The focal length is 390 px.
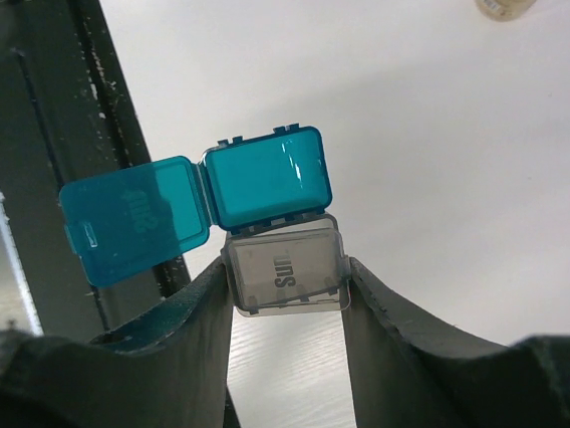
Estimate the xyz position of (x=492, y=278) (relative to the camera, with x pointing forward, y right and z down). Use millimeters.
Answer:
(336, 180, 56)

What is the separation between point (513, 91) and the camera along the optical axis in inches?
13.42

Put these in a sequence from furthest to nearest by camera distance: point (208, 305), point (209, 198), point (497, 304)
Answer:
point (497, 304)
point (209, 198)
point (208, 305)

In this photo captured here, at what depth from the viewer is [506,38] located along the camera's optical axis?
13.51 inches

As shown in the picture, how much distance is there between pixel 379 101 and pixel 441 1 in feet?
0.35

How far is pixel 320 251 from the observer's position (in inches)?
4.89

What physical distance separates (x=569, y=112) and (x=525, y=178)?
7.0cm

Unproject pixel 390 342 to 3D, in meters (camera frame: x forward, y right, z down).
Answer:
(0.074, 0.020, 0.024)

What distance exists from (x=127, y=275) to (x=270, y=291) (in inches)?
1.71

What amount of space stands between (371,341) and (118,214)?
0.07 metres

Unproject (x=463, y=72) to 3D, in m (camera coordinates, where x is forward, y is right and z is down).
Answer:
(0.345, 0.158, -0.125)

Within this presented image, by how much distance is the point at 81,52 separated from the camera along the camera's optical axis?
14.62 inches

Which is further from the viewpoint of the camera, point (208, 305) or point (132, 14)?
point (132, 14)

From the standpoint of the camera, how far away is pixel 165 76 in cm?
36.7

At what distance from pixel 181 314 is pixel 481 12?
382 mm

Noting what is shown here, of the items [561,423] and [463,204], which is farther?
[463,204]

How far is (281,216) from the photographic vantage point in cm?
12.7

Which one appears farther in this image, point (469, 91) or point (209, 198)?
point (469, 91)

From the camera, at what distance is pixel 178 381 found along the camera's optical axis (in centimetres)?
7.2

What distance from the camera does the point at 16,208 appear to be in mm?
369

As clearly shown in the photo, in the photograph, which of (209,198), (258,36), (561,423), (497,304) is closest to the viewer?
(561,423)

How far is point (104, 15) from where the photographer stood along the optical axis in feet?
1.23

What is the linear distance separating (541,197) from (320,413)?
0.27 metres
